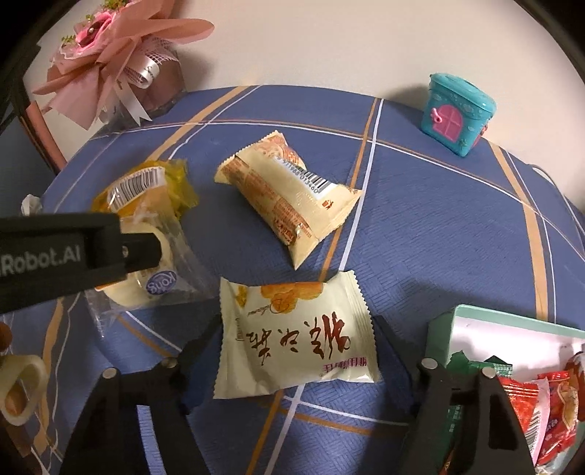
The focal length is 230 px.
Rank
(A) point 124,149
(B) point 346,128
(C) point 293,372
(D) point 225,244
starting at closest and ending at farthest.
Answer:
1. (C) point 293,372
2. (D) point 225,244
3. (B) point 346,128
4. (A) point 124,149

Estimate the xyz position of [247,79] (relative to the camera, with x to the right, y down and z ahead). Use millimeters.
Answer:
(-86, -314, 299)

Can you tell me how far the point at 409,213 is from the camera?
0.501ft

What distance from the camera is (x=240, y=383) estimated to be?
0.311ft

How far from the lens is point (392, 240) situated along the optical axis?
0.143m

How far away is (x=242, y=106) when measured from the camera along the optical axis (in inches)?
9.95

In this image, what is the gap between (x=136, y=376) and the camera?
0.061 meters

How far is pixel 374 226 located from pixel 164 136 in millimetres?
289

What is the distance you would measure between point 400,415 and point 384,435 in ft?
0.048

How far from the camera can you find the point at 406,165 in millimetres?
178

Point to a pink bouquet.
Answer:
(117,54)

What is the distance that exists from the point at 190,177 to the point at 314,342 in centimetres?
17.6

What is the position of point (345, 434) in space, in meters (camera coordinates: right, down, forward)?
(0.026, 0.094, 0.090)

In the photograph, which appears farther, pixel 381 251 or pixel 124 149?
pixel 124 149

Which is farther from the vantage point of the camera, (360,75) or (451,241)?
(360,75)

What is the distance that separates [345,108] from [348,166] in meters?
0.131

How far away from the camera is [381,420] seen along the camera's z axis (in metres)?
0.092

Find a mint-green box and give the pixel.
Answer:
(512, 322)

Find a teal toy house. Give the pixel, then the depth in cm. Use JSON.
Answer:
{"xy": [456, 113], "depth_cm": 16.1}

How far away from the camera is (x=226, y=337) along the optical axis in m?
0.104
